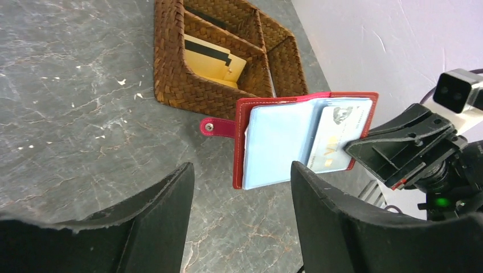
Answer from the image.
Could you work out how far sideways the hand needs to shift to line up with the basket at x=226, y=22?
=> 3 centimeters to the left
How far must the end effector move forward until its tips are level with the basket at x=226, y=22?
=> about 37 centimeters
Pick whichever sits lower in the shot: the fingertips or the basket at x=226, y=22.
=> the fingertips
